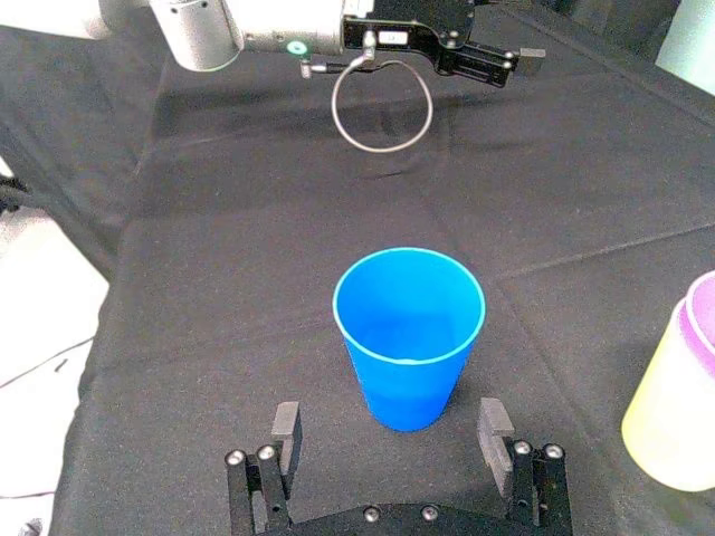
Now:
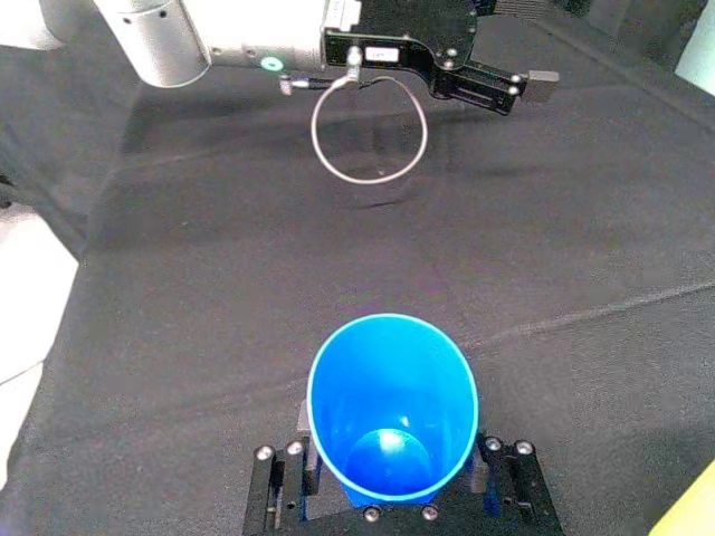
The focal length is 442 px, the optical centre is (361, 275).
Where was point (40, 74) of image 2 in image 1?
[61, 75]
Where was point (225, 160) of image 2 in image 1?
[248, 141]
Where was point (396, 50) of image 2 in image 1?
[405, 34]
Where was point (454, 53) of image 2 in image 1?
[455, 34]
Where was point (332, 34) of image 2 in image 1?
[350, 20]
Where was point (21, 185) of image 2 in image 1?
[34, 186]
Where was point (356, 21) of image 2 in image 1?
[371, 9]
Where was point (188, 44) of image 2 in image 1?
[223, 31]
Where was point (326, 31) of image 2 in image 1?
[345, 18]
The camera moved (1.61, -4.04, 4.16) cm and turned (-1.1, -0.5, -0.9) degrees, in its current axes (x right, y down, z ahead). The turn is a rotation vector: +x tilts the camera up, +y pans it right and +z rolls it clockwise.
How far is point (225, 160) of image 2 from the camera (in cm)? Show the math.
Match in image 1: (248, 141)
Lens distortion: small
Without the rotation = (248, 141) rotated by (1.1, 0.5, 0.9) degrees = (254, 130)
Parallax in y = 130 - 160 = -30 px
Pixels from centre = 130 - 275 = -145 px
Depth = (focal length * move down - pixels from centre * move ahead) / parallax = (442 * (-4.04) - (-145) * 4.16) / (-30) = (-1785.68 - (-603.2)) / (-30) = -1182.48 / (-30) = 39.4 cm
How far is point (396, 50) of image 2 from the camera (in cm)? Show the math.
Match in image 1: (405, 34)
Lens distortion: small
Without the rotation = (405, 34) rotated by (1.1, 0.5, 0.9) degrees = (413, 23)
Parallax in y = 23 - 50 = -27 px
Pixels from centre = 23 - 275 = -252 px
Depth = (focal length * move down - pixels from centre * move ahead) / parallax = (442 * (-4.04) - (-252) * 4.16) / (-27) = (-1785.68 - (-1048.32)) / (-27) = -737.36 / (-27) = 27.3 cm
